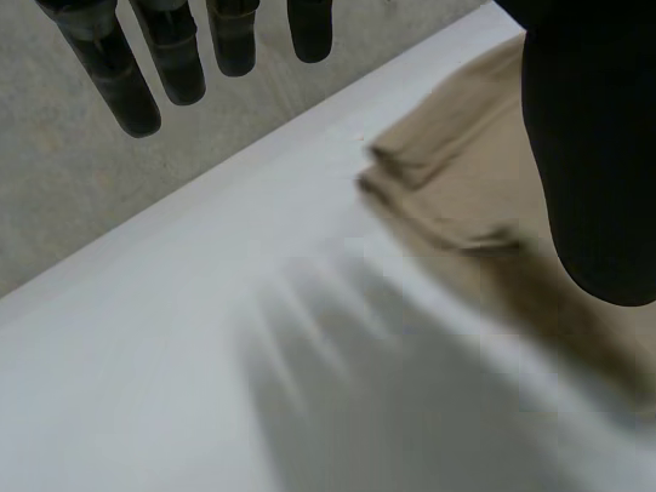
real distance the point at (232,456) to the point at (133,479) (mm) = 58
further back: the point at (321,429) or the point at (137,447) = point at (137,447)
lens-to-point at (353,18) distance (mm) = 703
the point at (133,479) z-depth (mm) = 228
